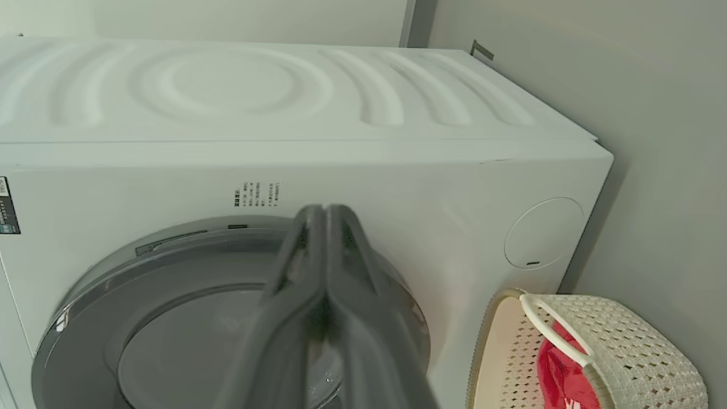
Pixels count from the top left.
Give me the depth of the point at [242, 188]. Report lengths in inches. 9.6 inches.
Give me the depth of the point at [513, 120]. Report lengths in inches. 13.1 inches.
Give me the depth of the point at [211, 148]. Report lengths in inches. 9.8 inches.
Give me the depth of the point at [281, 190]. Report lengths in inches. 9.8 inches.
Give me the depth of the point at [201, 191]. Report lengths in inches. 9.4 inches.
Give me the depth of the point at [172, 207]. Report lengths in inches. 9.4 inches.
